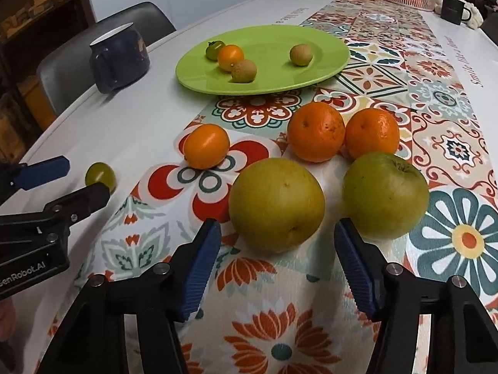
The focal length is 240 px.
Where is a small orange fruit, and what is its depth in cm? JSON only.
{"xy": [315, 128], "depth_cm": 14.9}
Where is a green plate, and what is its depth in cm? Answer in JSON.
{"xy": [266, 45], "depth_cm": 32.4}
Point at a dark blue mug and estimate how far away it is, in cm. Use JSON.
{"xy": [119, 59], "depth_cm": 26.3}
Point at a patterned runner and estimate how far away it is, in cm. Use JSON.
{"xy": [279, 323], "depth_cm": 10.1}
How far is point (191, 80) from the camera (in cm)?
23.9
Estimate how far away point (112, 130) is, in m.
0.225
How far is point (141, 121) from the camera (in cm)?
22.8
